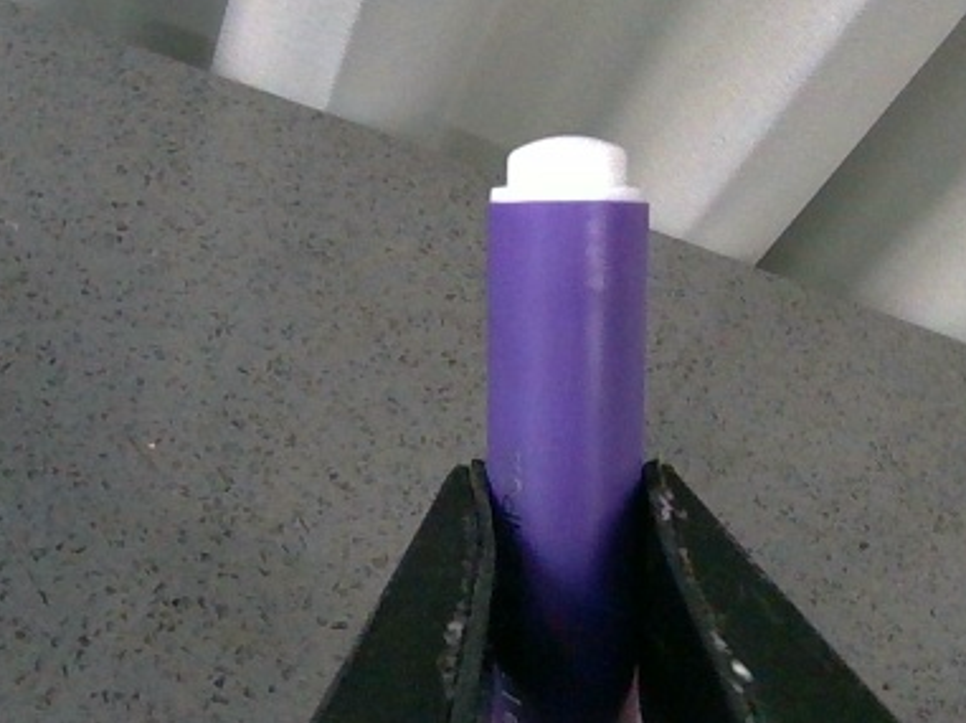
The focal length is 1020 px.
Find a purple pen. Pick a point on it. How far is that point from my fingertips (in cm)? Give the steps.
Where the fingertips would meet: at (550, 507), depth ≈ 10.2 cm
Purple pen: at (566, 214), depth ≈ 8.8 cm
Ahead = object depth - fingertip depth = 8.8 - 10.2 = -1.4 cm
Right of the fingertips ≈ 0.0 cm
Down from the fingertips ≈ -2.8 cm
Straight-line distance = √(ahead² + right² + down²) = √((-1.4)² + 0.0² + (-2.8)²) = 3.1 cm
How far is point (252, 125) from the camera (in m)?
0.360
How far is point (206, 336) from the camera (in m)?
0.286
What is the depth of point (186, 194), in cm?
32.3
